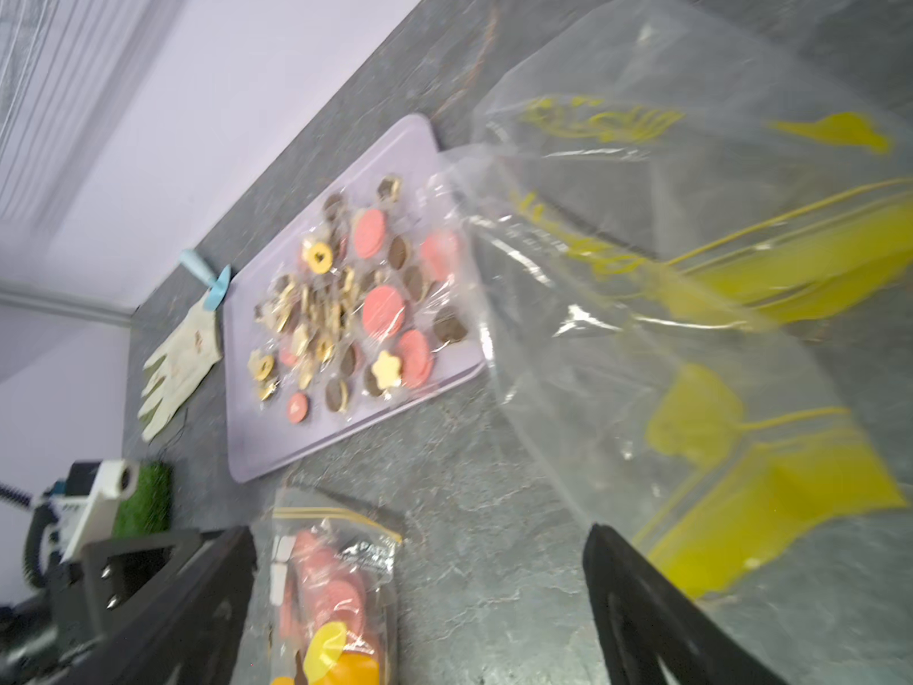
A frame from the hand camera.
Question: Swiping the yellow zip strip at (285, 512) toward the gripper: left or right, from the camera's view?
(1) left
(2) right
Answer: (2)

Question: During a right-to-left gripper sweep in the camera's view, is the yellow zip strip reached after or before the gripper's present spot?
(1) after
(2) before
Answer: (1)

